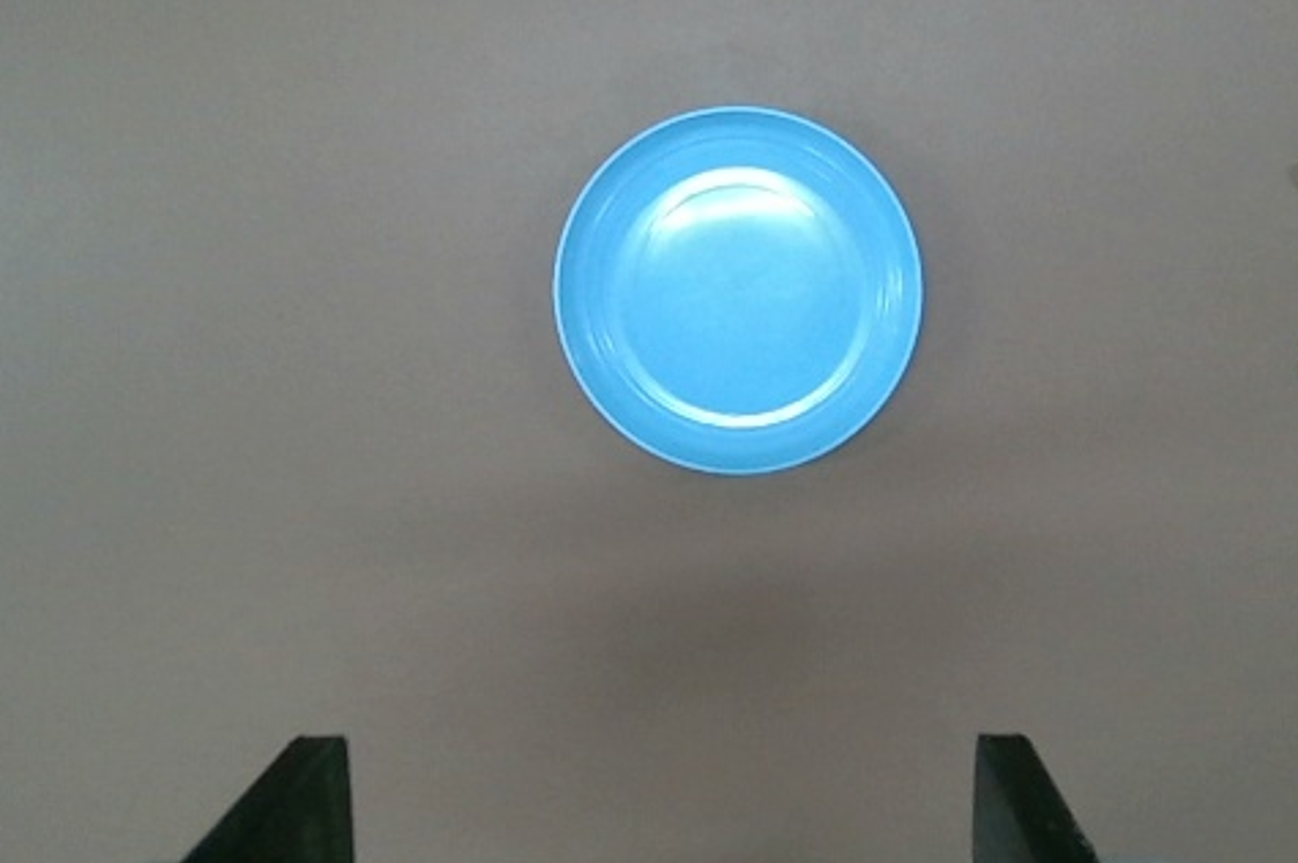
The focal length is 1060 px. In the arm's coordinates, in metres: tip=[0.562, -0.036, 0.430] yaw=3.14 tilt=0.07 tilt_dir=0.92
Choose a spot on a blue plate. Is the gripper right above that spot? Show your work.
Blue plate: at (739, 290)
Where the gripper would land: (746, 360)
Offset right in the image ≈ -0.004 m
Offset up in the image ≈ 0.038 m
Image right, in the arm's axes = (cos(yaw), sin(yaw)) = (cos(3.14), sin(3.14)) = (-1.000, 0.002)
Image up, in the arm's axes = (-sin(yaw), cos(yaw)) = (-0.002, -1.000)
Move = offset right × image right + offset up × image up = -0.004 × (-1.000, 0.002) + 0.038 × (-0.002, -1.000) = (0.004, -0.038) m
Goal = tip + move = (0.562, -0.036) + (0.004, -0.038) = (0.566, -0.074) m
Length of the move = √(0.004² + (-0.038)²) = 0.038 m
Lined up (within 0.02 m)? 0.038 ≥ 0.02, so no
